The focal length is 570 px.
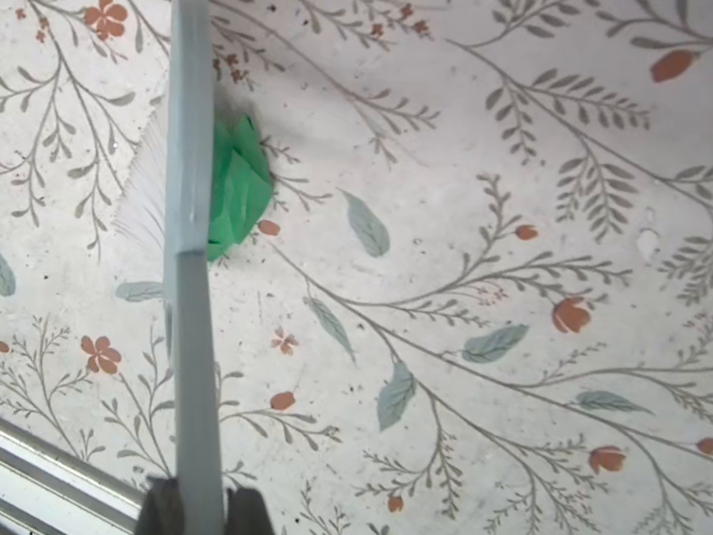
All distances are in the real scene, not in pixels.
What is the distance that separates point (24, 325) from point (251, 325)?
103 mm

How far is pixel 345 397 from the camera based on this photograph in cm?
23.9

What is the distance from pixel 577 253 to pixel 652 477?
8.7 cm

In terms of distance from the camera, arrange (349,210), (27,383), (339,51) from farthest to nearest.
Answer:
(27,383)
(349,210)
(339,51)

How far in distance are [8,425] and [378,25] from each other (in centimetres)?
23.4

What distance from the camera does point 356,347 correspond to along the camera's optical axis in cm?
23.0

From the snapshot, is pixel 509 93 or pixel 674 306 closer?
pixel 509 93

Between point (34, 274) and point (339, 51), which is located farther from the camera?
point (34, 274)

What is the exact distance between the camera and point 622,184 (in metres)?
0.207

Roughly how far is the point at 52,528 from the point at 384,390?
0.184m

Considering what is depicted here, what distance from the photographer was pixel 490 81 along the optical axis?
0.193 meters

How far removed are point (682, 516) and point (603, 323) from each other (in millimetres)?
80

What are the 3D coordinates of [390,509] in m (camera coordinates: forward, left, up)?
(0.259, -0.010, -0.092)

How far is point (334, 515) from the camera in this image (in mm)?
262

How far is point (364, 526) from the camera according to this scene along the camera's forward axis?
263 millimetres

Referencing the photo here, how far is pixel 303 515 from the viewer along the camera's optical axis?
0.262 metres

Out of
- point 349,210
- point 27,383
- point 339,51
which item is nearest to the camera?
point 339,51

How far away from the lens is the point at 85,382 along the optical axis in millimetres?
239

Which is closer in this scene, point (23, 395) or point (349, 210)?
point (349, 210)

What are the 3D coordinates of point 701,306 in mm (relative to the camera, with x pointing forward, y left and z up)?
(223, -106, -10)

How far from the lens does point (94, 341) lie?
23.1 cm

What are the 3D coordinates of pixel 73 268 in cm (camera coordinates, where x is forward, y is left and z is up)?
(21.8, 11.7, -0.1)

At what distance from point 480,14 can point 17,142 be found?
171 millimetres
